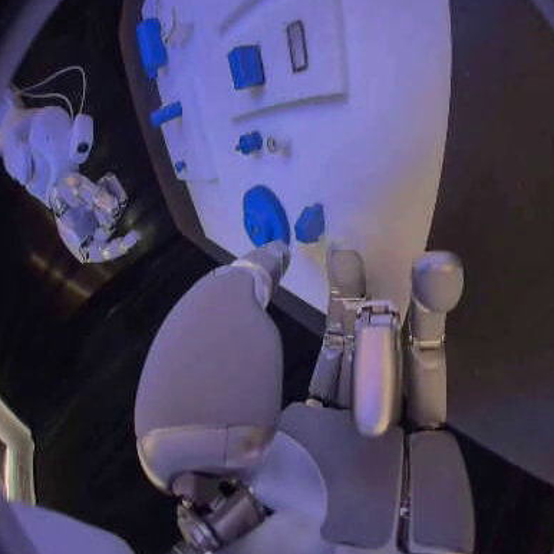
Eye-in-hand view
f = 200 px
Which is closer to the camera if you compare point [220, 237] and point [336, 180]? point [336, 180]
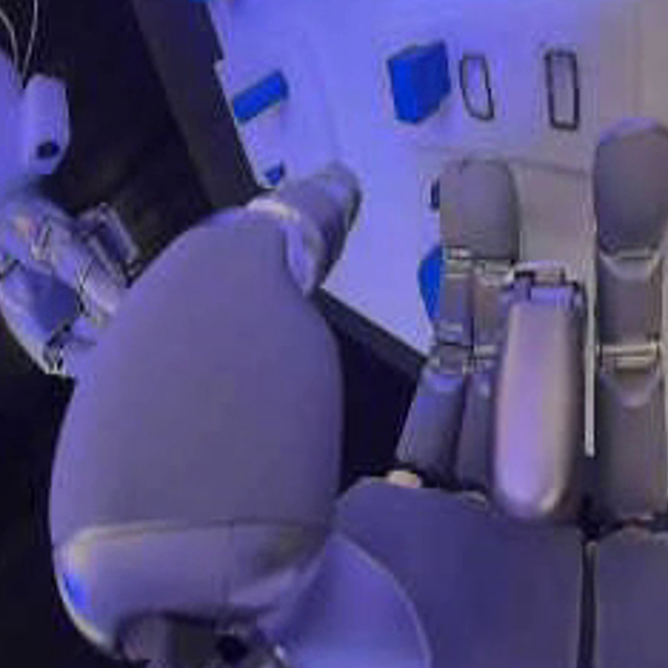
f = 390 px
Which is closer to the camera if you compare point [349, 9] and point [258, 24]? point [349, 9]
